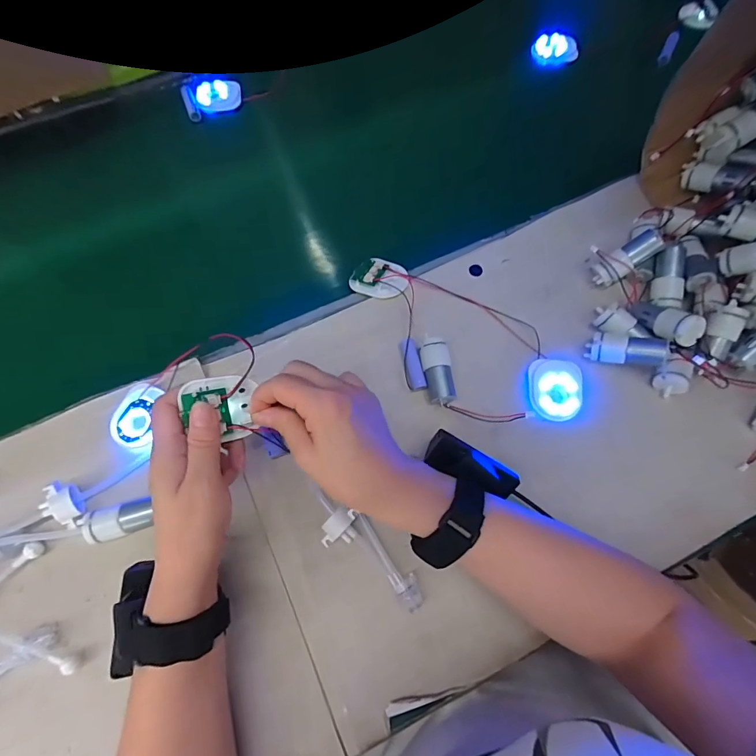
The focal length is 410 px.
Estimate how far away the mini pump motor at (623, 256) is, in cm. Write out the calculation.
Endpoints: (591, 280), (663, 238)
Actual size ≈ 8.1 cm
Size in pixels = √((663 - 591)² + (280 - 238)²) = 83 px
Depth = focal length × actual size / size in pixels = 410 × 8.1 / 83 = 40.0 cm
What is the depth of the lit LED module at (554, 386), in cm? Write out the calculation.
Endpoints: (555, 359), (556, 422)
Actual size ≈ 5.8 cm
Size in pixels = √((556 - 555)² + (422 - 359)²) = 63 px
Depth = focal length × actual size / size in pixels = 410 × 5.8 / 63 = 37.7 cm
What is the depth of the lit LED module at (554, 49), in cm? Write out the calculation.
Endpoints: (530, 49), (578, 49)
Actual size ≈ 6.3 cm
Size in pixels = 578 - 530 = 48 px
Depth = focal length × actual size / size in pixels = 410 × 6.3 / 48 = 53.8 cm
